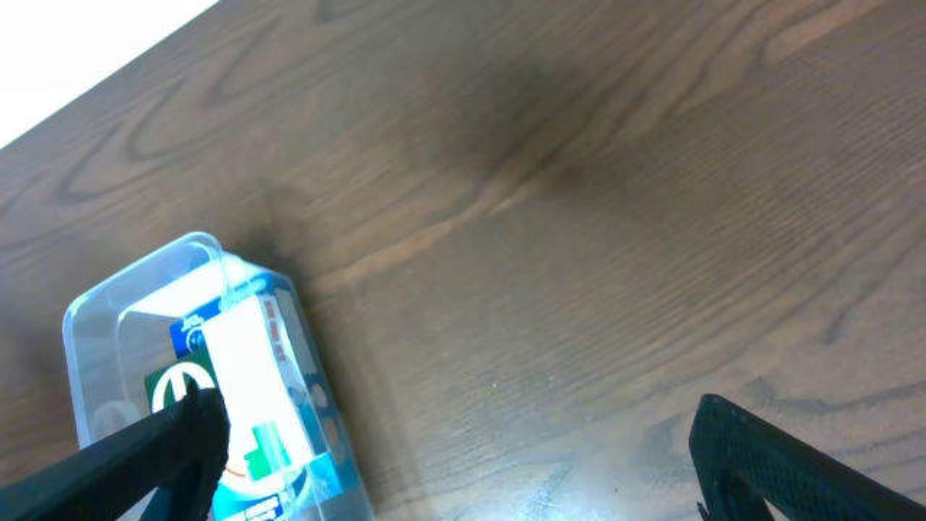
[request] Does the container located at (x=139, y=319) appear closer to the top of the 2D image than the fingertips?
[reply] Yes.
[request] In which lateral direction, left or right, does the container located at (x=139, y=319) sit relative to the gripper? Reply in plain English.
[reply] I'm going with left.
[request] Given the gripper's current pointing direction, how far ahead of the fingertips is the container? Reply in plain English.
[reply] That'd be 229 millimeters.
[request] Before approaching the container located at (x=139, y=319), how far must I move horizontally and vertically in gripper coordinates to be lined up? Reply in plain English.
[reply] It's 244 millimeters left and 118 millimeters down in the gripper's frame.
